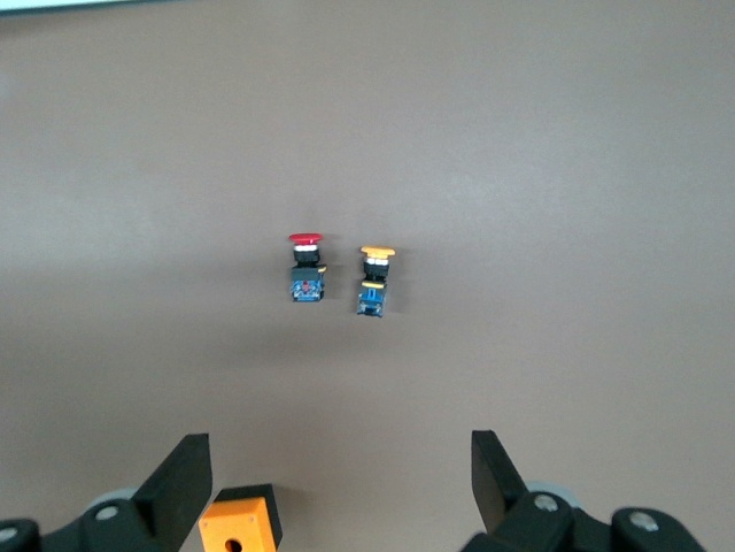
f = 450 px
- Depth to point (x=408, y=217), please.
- 51.8 cm
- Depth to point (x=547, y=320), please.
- 51.6 cm
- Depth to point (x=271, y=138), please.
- 52.2 cm
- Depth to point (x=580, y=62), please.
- 48.1 cm
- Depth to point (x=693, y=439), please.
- 51.6 cm
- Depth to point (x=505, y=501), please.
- 11.3 cm
